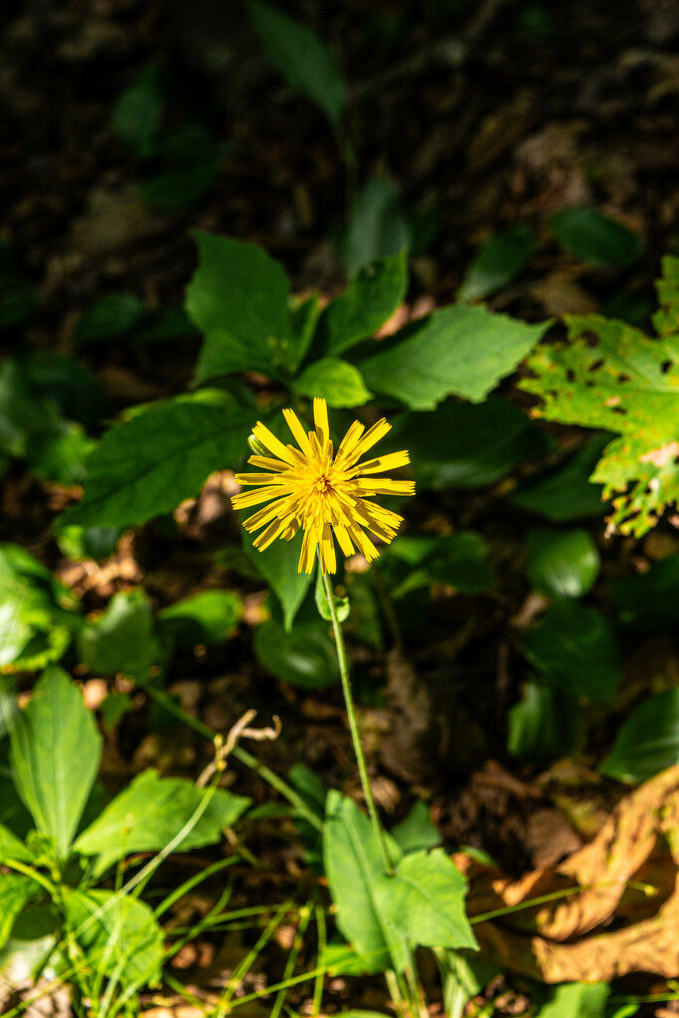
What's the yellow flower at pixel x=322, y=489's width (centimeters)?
about 3.2 centimeters
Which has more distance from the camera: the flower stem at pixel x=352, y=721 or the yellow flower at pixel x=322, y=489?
the flower stem
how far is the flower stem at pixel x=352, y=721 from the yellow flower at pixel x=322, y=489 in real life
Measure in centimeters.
about 5.5 centimeters
